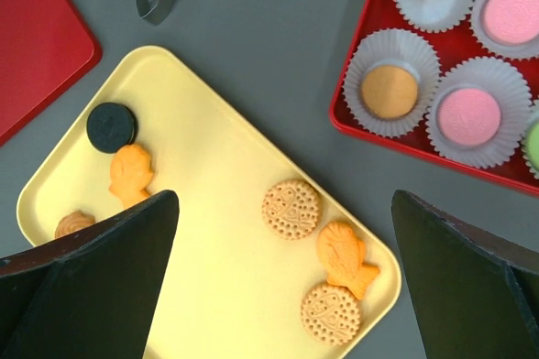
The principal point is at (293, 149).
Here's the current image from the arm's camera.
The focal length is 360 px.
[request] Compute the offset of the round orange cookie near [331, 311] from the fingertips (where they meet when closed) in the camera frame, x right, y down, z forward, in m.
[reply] (0.034, 0.108, 0.133)
